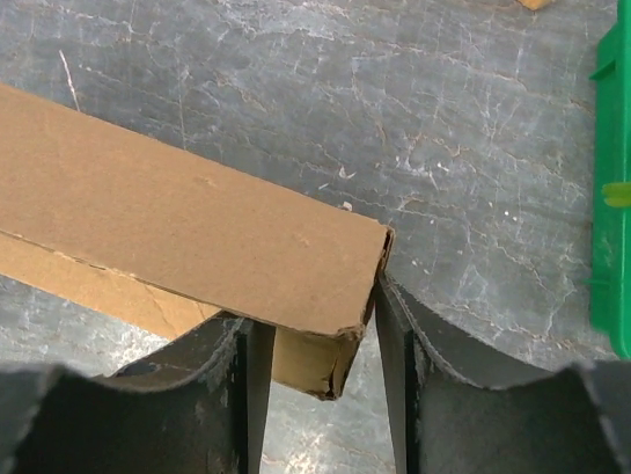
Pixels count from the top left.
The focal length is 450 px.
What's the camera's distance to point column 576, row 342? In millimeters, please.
320 mm
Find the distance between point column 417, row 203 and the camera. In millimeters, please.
332 mm
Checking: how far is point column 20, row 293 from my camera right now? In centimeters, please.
34.6 cm
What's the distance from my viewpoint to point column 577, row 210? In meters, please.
0.325 m
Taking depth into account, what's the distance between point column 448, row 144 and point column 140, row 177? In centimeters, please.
25.2 cm
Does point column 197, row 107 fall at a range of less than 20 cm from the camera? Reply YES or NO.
NO
